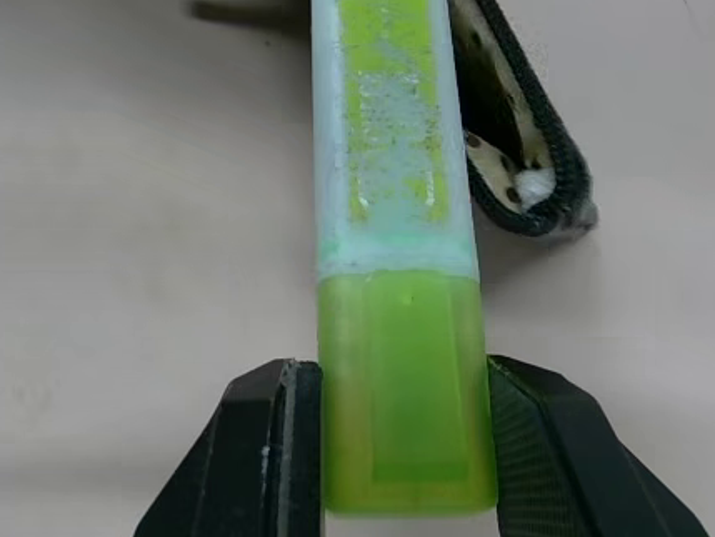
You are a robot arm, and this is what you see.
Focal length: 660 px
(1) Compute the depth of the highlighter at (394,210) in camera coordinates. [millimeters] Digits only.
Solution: 100
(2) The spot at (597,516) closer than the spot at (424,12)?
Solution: Yes.
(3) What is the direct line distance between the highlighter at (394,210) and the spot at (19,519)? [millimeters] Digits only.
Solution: 129
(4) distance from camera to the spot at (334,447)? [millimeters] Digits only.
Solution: 85
